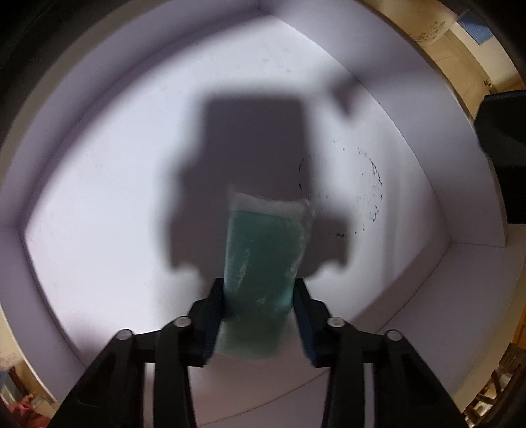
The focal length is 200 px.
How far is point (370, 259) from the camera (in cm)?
14.2
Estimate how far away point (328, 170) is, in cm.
13.9
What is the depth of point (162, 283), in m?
0.136
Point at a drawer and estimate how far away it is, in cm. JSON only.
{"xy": [99, 198], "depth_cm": 13.2}
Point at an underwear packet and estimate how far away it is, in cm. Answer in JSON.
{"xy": [263, 263], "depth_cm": 10.4}
